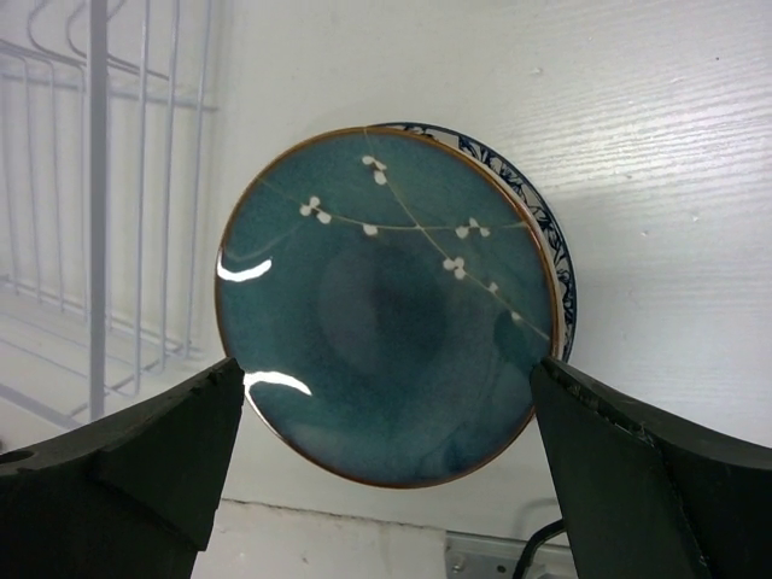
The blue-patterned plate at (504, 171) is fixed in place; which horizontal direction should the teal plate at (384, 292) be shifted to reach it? right
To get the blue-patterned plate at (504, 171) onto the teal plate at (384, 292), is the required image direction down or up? down
